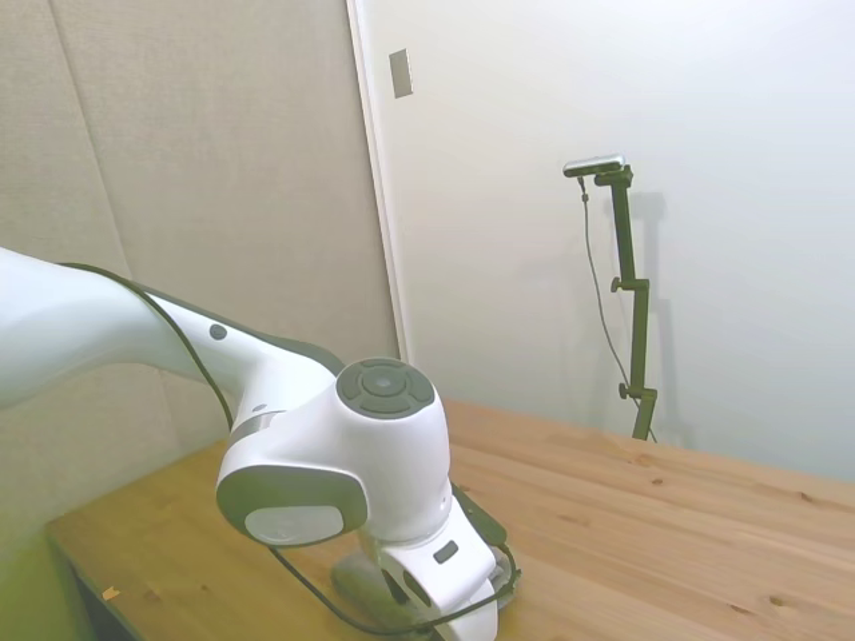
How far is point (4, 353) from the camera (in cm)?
30.2
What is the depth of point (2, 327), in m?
0.299
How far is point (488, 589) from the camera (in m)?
0.432
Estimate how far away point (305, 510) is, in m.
0.369
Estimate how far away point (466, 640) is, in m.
0.421
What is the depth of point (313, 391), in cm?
43.6
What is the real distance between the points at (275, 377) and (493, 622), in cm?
27.5
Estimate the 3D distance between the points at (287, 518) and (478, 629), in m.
0.187
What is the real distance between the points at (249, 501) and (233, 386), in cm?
13.2
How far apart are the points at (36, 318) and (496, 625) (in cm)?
41.1
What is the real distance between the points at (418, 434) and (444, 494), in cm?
8.7
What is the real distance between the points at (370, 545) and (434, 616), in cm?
9.3
